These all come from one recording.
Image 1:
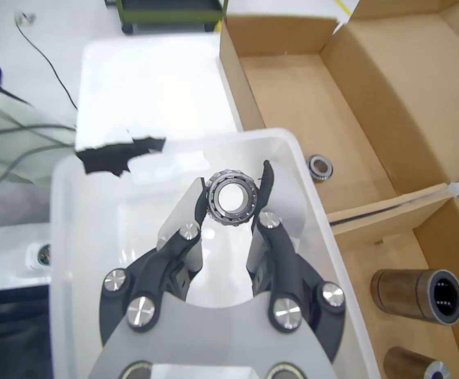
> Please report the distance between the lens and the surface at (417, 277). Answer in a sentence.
The z-distance from the camera to the surface at (417, 277) is 18.4 centimeters.
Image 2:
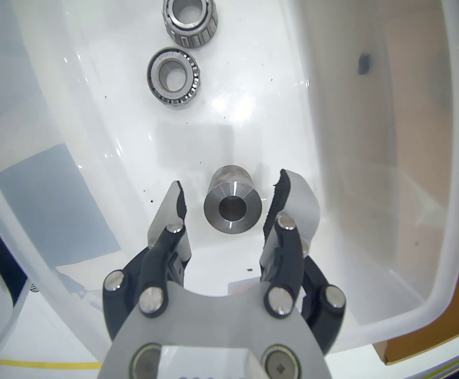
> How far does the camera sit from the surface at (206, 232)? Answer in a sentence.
The z-distance from the camera to the surface at (206, 232) is 17.3 centimeters.
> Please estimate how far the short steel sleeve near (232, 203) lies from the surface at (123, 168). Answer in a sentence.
The Euclidean distance from the short steel sleeve near (232, 203) to the surface at (123, 168) measures 11.2 centimeters.
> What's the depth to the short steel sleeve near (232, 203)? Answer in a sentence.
The camera is separated from the short steel sleeve near (232, 203) by 10.5 centimeters.
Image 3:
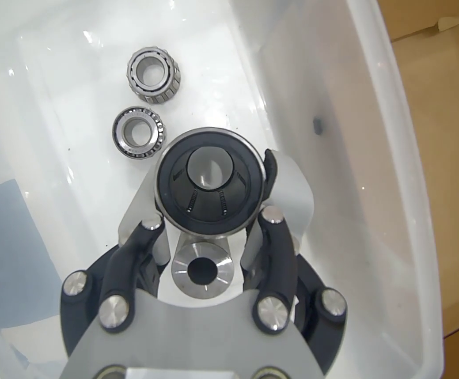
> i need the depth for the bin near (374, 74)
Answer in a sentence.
Seen from the camera, the bin near (374, 74) lies at a depth of 7.1 centimeters.
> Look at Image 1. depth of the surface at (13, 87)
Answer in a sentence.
The distance from the camera to the surface at (13, 87) is 83.6 centimeters.
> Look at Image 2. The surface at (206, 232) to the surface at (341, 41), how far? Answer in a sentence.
A string stretched from the surface at (206, 232) to the surface at (341, 41) would measure 17.7 centimeters.
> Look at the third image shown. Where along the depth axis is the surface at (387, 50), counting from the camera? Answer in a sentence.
In camera coordinates, the surface at (387, 50) has a depth of 6.7 centimeters.
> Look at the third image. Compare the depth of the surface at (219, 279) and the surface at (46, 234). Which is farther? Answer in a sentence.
Measured from the camera, the farther of the surface at (219, 279) and the surface at (46, 234) is the surface at (46, 234).
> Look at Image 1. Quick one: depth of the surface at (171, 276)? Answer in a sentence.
The range from the camera to the surface at (171, 276) is 7.7 centimeters.
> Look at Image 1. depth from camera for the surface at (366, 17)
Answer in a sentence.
The distance from the camera to the surface at (366, 17) is 30.0 centimeters.
